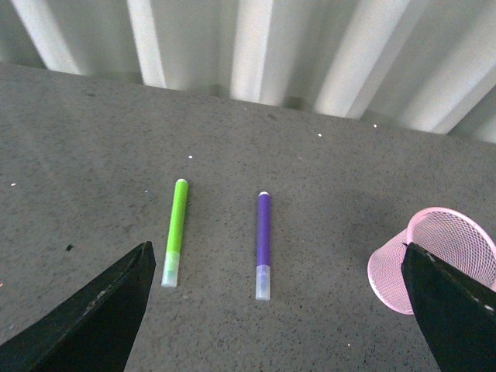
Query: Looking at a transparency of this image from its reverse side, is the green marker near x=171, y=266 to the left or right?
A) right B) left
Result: A
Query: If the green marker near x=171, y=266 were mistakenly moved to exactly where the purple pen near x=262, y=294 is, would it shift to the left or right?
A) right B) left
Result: A
